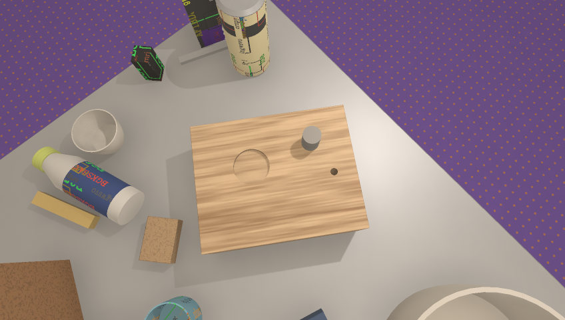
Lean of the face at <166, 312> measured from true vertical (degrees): 90°
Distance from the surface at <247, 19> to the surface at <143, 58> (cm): 15.5 cm
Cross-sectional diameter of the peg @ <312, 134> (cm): 2.0 cm
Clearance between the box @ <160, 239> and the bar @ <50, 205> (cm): 6.6 cm
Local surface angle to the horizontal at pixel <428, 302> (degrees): 89°
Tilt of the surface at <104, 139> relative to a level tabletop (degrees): 0°
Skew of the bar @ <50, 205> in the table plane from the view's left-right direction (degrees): 23°
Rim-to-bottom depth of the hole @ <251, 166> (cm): 0.4 cm
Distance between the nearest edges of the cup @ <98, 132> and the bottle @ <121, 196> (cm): 1.0 cm
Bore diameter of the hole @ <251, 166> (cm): 4.0 cm
